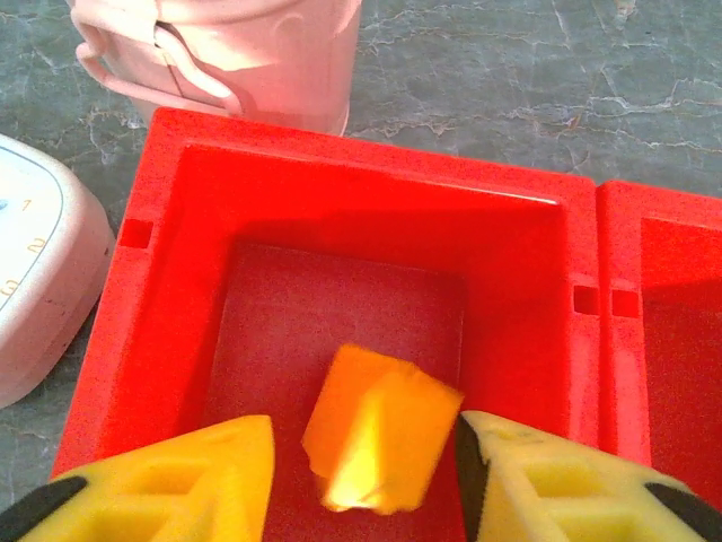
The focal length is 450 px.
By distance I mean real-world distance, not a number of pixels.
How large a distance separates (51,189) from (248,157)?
81 millimetres

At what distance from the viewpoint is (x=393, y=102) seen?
210 millimetres

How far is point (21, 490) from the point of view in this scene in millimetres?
157

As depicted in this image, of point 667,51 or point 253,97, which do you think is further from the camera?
point 667,51

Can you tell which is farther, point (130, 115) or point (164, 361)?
point (130, 115)

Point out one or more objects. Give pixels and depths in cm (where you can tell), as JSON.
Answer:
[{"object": "white round gadget", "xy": [34, 283], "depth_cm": 13.5}, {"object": "blurred yellow-orange lego", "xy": [378, 424]}]

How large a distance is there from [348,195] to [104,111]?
0.14 metres

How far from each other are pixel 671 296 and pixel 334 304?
138mm

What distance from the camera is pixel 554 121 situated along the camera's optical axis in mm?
217

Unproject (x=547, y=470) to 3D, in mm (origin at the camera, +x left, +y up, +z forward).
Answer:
(-31, -32, 70)

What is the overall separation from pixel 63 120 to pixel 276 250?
112 mm

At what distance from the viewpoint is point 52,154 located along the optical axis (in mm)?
188

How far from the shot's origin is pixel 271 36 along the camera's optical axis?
112 millimetres

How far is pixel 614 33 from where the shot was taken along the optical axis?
234 millimetres

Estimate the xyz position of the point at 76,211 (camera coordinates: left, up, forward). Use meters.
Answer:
(0.092, 0.020, 0.144)

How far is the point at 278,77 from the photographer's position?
126 mm

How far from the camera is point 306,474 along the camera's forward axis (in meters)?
0.16

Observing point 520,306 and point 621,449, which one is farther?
point 520,306
